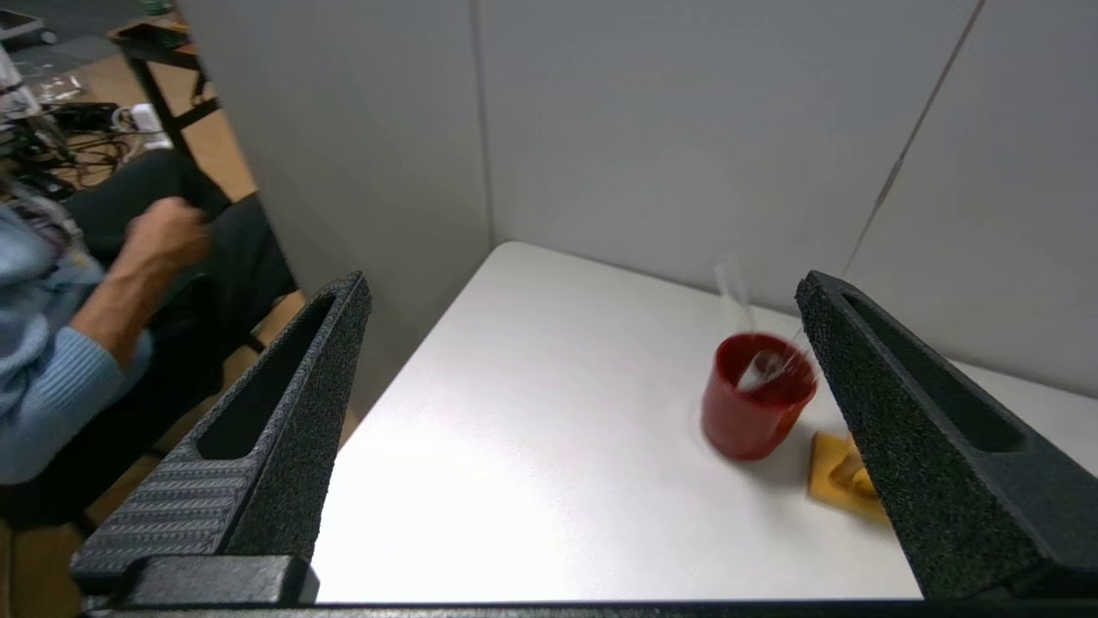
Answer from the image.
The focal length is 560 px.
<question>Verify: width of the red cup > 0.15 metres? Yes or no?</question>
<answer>no</answer>
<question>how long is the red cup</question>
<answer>about 0.112 metres</answer>
